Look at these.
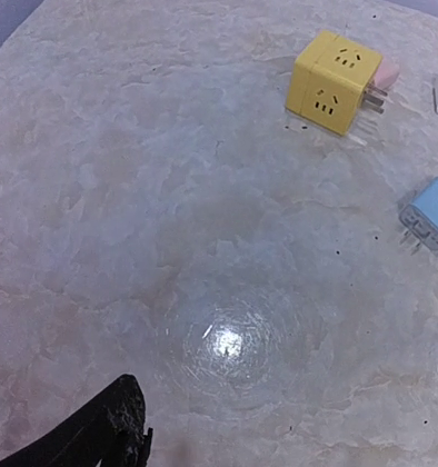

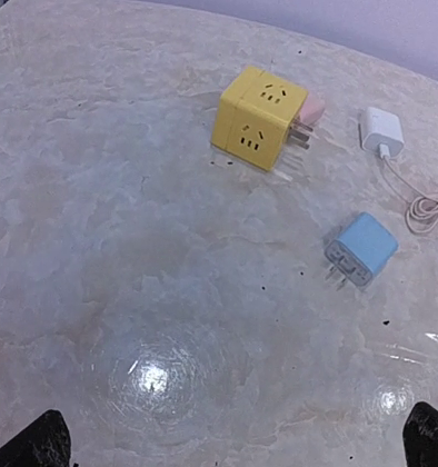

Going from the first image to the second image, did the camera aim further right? Yes
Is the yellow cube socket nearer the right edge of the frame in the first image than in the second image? Yes
